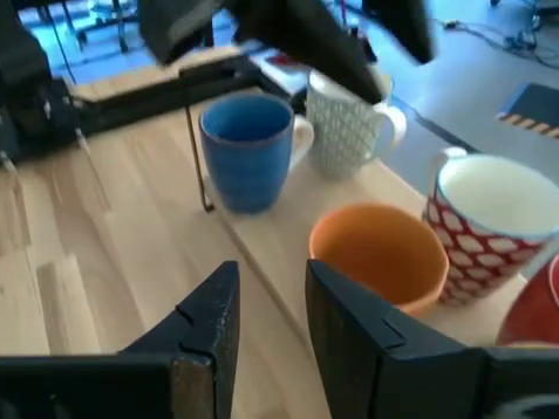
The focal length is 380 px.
Suppose someone nudged the red mug at pixel (x=557, y=311) closer to the gripper. In the camera's view, would it shift right or left?
1. left
2. right
=> 1
Looking at a see-through print of this image from the printed side, is the glossy blue mug at pixel (x=250, y=123) to the right or left of the red mug at pixel (x=557, y=311)?
1. left
2. right
=> 1
If we keep only the pixel columns to the right of the glossy blue mug at pixel (x=250, y=123)'s center, is the orange mug at pixel (x=375, y=244)'s center kept?
1. yes
2. no
=> 1
Would you need to add to the orange mug at pixel (x=375, y=244)'s x-coordinate to reach the centre's x?
1. yes
2. no
=> 2
